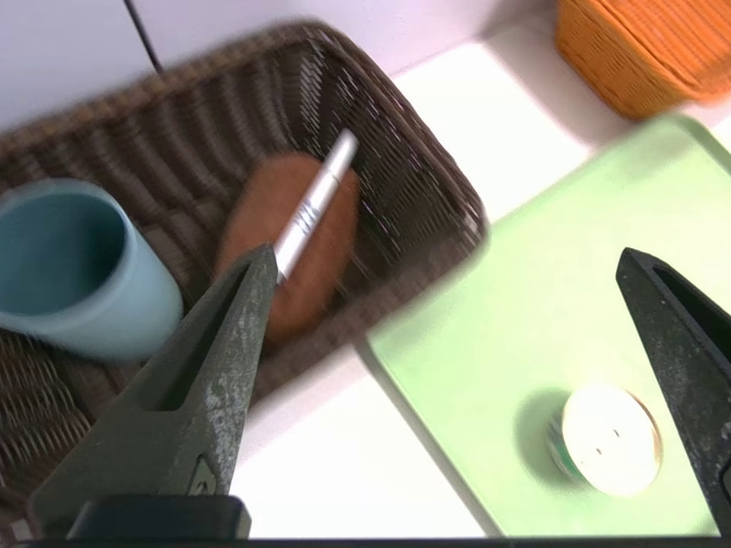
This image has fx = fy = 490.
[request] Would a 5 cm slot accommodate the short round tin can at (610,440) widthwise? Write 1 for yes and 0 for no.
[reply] 0
